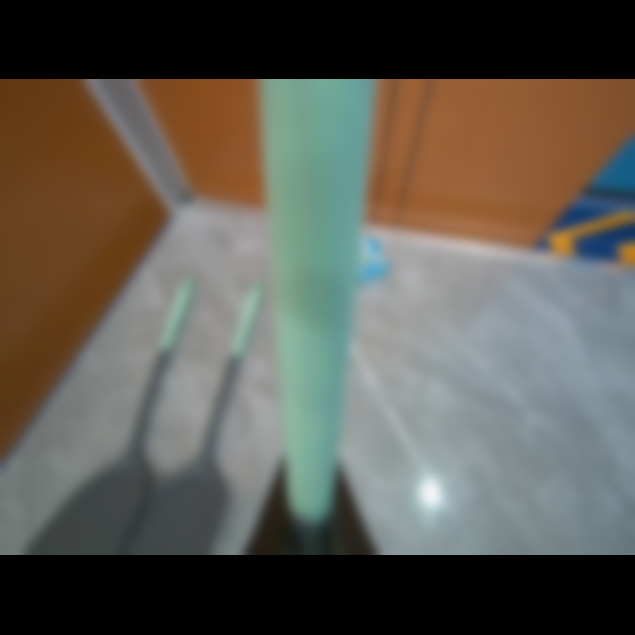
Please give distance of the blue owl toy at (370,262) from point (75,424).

About 16.4 in apart.

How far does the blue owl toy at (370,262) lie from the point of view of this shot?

Close to 14.5 in.

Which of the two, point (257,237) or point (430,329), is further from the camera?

Point (257,237) is further.

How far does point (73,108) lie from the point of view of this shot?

About 13.0 in.

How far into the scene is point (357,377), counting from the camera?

Estimated at 12.6 in.

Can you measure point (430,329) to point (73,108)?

Just about 20.8 in.

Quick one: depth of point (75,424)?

I'd estimate 12.5 in.

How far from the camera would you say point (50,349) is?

Looks like 14.2 in.

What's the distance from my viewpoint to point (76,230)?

Close to 14.3 in.

